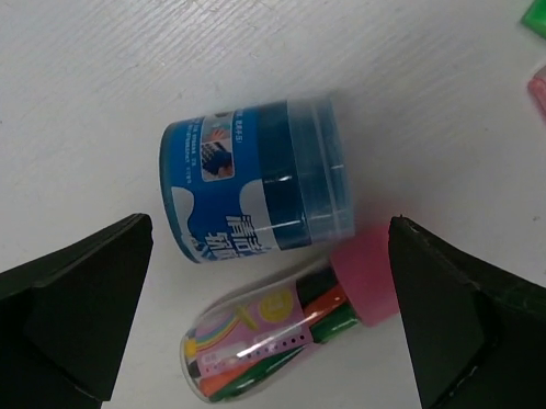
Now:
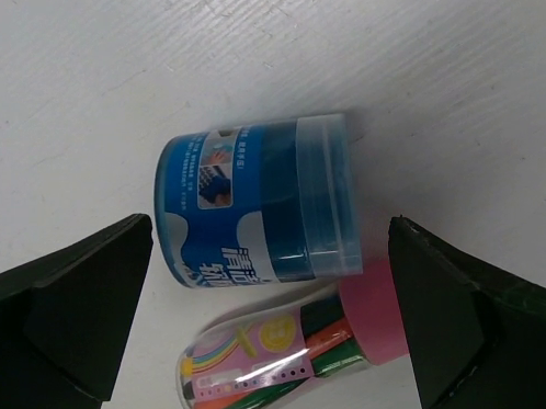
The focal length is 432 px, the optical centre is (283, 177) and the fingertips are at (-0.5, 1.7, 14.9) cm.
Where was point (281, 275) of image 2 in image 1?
[281, 242]
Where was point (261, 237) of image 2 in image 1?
[262, 204]
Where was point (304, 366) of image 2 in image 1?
[303, 333]
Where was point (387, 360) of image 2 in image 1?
[380, 321]
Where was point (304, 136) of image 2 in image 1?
[295, 113]
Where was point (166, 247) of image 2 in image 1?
[173, 219]
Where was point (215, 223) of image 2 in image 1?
[219, 193]
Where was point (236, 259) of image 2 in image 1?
[239, 226]
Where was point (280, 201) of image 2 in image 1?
[277, 171]
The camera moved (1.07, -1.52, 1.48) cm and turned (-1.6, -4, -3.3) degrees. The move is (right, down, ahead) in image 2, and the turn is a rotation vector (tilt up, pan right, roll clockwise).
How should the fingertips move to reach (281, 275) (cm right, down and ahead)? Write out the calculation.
Match in image 1: (281, 242)
Lens distortion: small
Corrected for the turn = (281, 242) rotated by (1.6, 4, 3.3) degrees = (308, 230)
Parallax in y = 230 - 275 = -45 px
Pixels from centre = 230 - 177 = 53 px
Depth = (focal length * move down - pixels from centre * move ahead) / parallax = (432 * (-1.52) - 53 * 1.48) / (-45) = (-656.64 - 78.44) / (-45) = -735.08 / (-45) = 16.3 cm
Right of the camera = (x - centre x) * depth / focal length = (281 - 283) * 16.3 / 432 = -0.1 cm
Down from the camera = (y - centre y) * depth / focal length = (275 - 177) * 16.3 / 432 = 3.7 cm
From the fingertips = (right, down, depth) - fingertips = (-0.1, 3.7, 16.3) - (-0.5, 1.7, 14.9) = (0.4, 2.0, 1.4) cm
Would the fingertips close on that exact spot? no
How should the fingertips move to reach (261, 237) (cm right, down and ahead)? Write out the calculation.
Match in image 1: (262, 204)
Lens distortion: small
Corrected for the turn = (262, 204) rotated by (1.6, 4, 3.3) degrees = (291, 192)
Parallax in y = 192 - 237 = -45 px
Pixels from centre = 192 - 177 = 15 px
Depth = (focal length * move down - pixels from centre * move ahead) / parallax = (432 * (-1.52) - 15 * 1.48) / (-45) = (-656.64 - 22.2) / (-45) = -678.84 / (-45) = 15.1 cm
Right of the camera = (x - centre x) * depth / focal length = (261 - 283) * 15.1 / 432 = -0.8 cm
Down from the camera = (y - centre y) * depth / focal length = (237 - 177) * 15.1 / 432 = 2.1 cm
From the fingertips = (right, down, depth) - fingertips = (-0.8, 2.1, 15.1) - (-0.5, 1.7, 14.9) = (-0.3, 0.4, 0.2) cm
Would the fingertips close on that exact spot? yes
